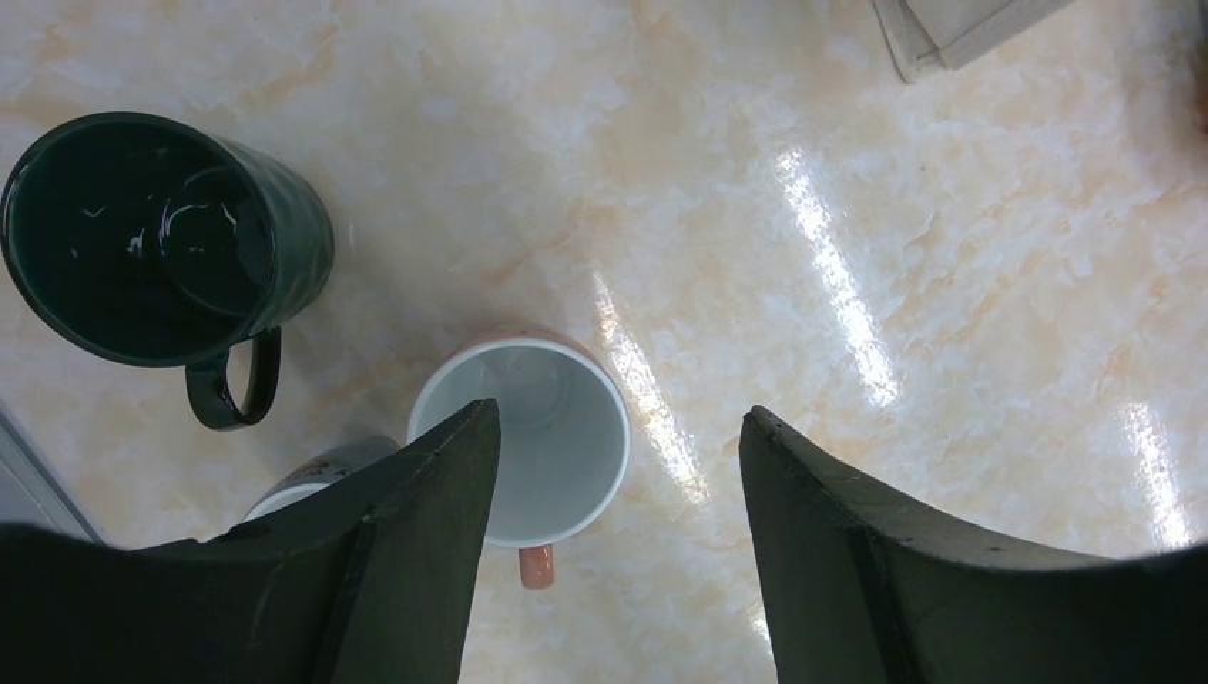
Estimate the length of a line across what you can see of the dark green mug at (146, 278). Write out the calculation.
Real span ≈ 8.9 cm
Opposite edges: (99, 355), (232, 142)
Span in the image = √((232 − 99)² + (355 − 142)²) = 251 px
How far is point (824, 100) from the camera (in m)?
0.320
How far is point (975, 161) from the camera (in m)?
0.336
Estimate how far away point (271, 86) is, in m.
0.285
